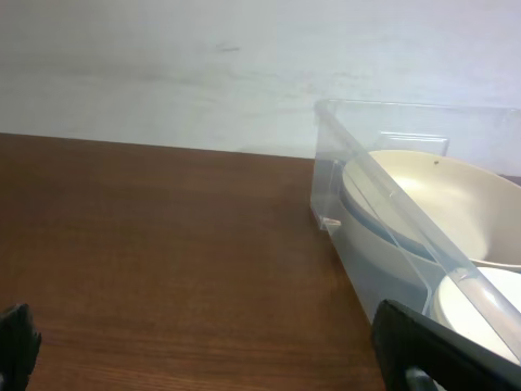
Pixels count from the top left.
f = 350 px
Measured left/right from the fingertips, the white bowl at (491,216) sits 32.0 centimetres to the right.
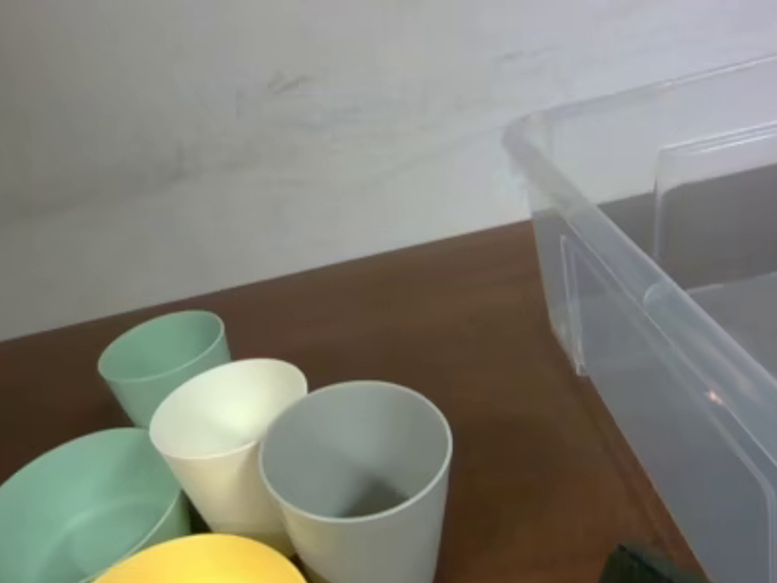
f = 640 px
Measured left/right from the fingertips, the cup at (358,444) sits 2.6 centimetres to the right.
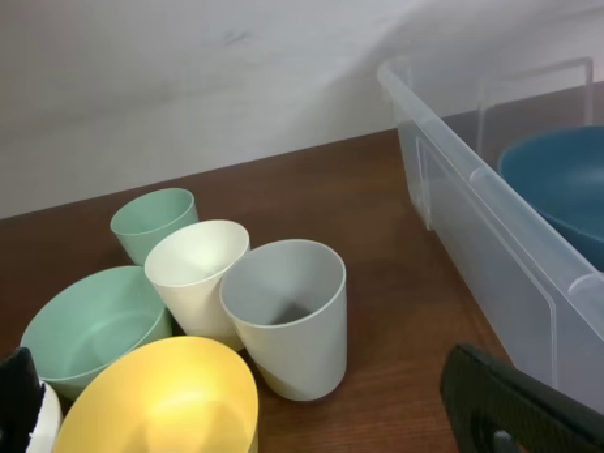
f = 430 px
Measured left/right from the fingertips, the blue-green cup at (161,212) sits 8.2 centimetres to the left.
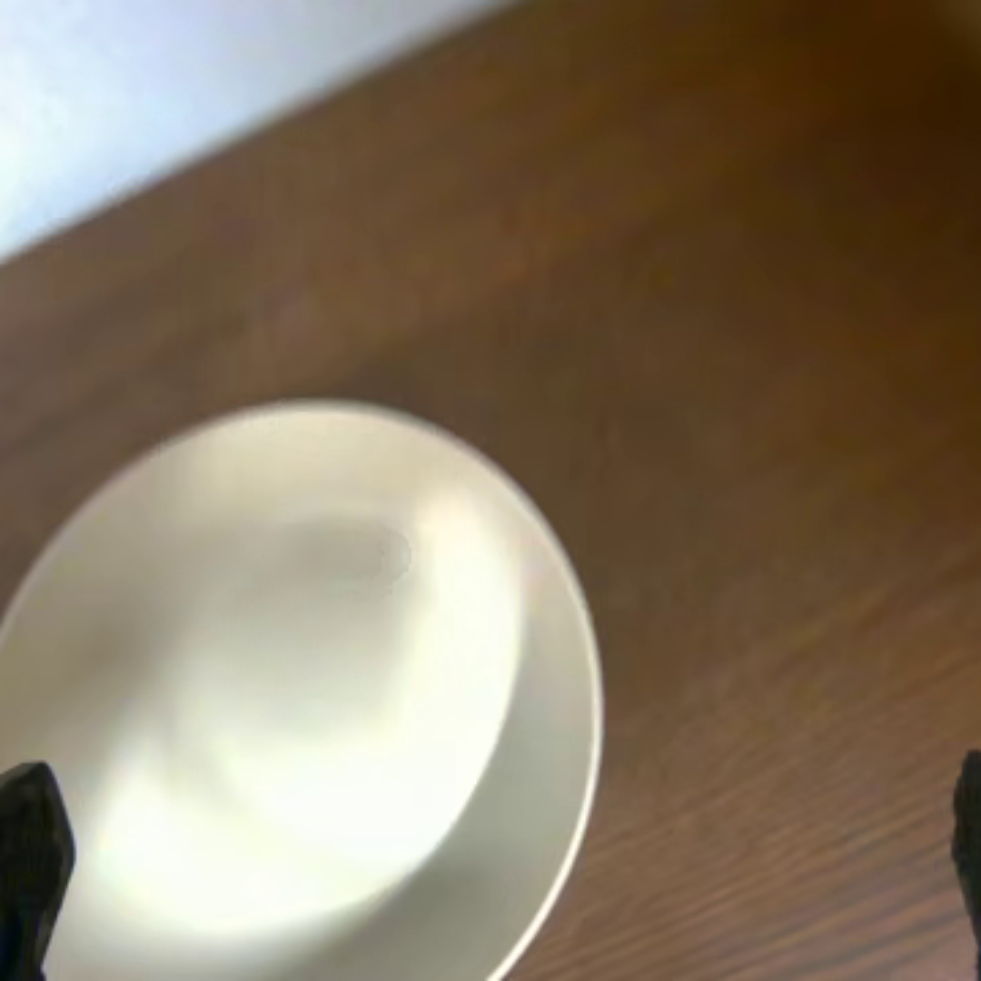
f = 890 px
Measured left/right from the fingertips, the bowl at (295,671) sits 7.0 centimetres to the left.
